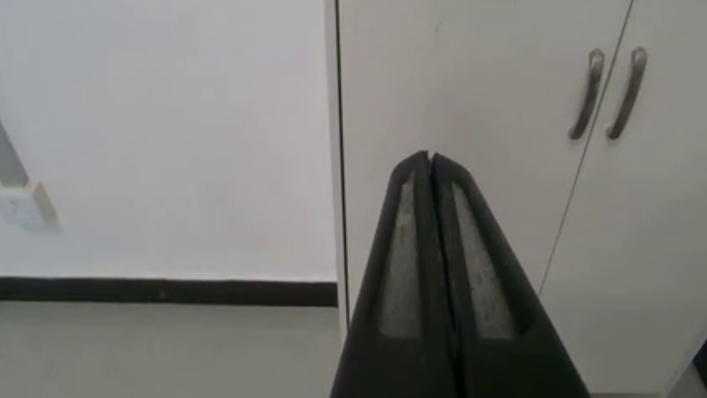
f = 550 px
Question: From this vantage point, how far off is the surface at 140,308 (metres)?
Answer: 1.053m

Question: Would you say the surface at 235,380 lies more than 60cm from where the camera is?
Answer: Yes

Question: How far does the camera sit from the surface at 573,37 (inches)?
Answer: 16.8in

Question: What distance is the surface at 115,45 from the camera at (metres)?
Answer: 0.737m

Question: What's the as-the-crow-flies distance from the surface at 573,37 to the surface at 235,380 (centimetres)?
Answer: 77.8cm

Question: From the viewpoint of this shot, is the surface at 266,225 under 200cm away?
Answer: Yes

